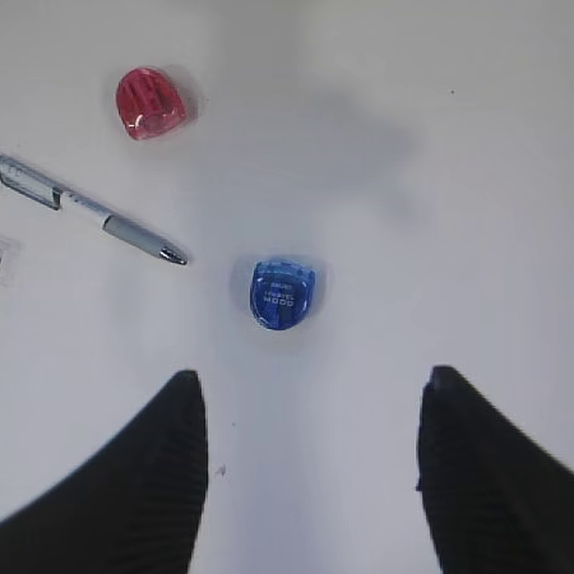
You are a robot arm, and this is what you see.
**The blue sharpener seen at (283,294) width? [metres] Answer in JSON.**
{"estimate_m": 0.04}

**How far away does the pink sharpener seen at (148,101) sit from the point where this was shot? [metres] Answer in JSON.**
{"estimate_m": 0.39}

